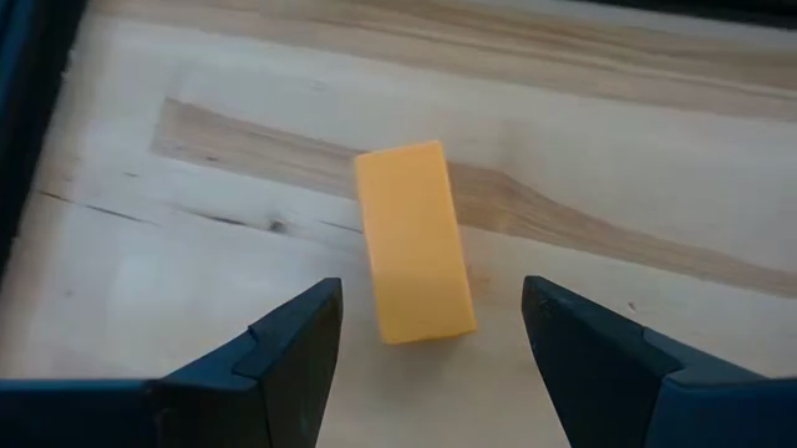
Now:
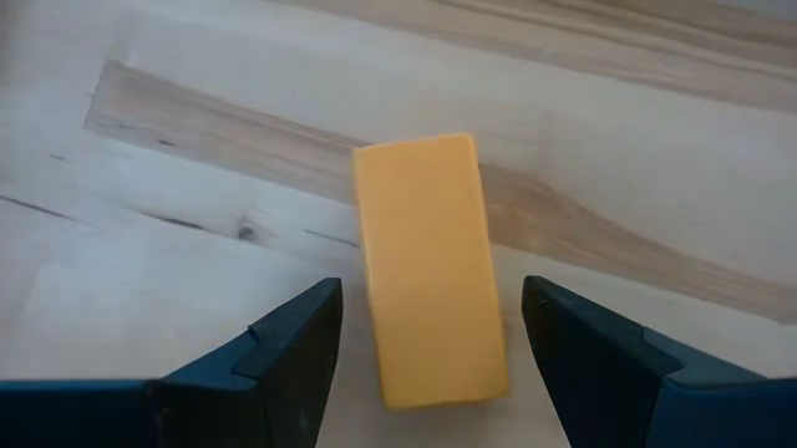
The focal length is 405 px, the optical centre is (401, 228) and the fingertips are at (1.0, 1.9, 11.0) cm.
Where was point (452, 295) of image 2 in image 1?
[430, 264]
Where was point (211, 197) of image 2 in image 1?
[248, 200]
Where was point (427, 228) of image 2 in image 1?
[411, 216]
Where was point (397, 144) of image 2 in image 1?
[387, 154]
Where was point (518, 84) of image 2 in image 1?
[487, 100]
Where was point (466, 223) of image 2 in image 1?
[439, 210]
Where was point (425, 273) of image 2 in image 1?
[410, 249]
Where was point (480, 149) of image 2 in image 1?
[451, 154]
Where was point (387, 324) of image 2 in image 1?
[383, 286]
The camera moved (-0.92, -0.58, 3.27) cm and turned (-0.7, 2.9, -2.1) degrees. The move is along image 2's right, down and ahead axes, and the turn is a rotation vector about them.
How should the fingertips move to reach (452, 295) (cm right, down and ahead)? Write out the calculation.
Same point in image 1: (430, 264)
Lens distortion: small
With the camera's turn undone = (430, 264) rotated by (0.7, -2.9, 2.1) degrees = (408, 260)
Parallax in x = 408 − 452 = -44 px
Pixels from centre = 408 − 401 = 7 px
Depth = (focal length × move right − pixels from centre × move ahead) ÷ parallax = (405 × (-0.92) − 7 × 3.27) ÷ (-44) = (-372.6 − 22.89) ÷ (-44) = -395.49 ÷ (-44) = 9.0 cm
Right of the camera = (x − centre x) × depth ÷ focal length = (452 − 401) × 9.0 ÷ 405 = 1.1 cm
Down from the camera = (y − centre y) × depth ÷ focal length = (295 − 228) × 9.0 ÷ 405 = 1.5 cm
From the fingertips = (right, down, depth) − fingertips = (1.1, 1.5, 9.0) − (1.0, 1.9, 11.0) = (0.1, -0.4, -2.0) cm
If I closed now, would that point be between the fingertips? maybe
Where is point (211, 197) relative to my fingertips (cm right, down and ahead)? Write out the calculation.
Same point in image 1: (248, 200)
Lens distortion: small, but there's too little parallax to triangulate reliably
Depth by eye ≈ 12.9 cm
Right of the camera = (x − centre x) × depth ÷ focal length = (211 − 401) × 12.9 ÷ 405 = -6.1 cm
Down from the camera = (y − centre y) × depth ÷ focal length = (197 − 228) × 12.9 ÷ 405 = -1.0 cm
From the fingertips = (right, down, depth) − fingertips = (-6.1, -1.0, 12.9) − (1.0, 1.9, 11.0) = (-7.1, -2.9, 1.9) cm
If I closed now, would that point be between the fingertips? no
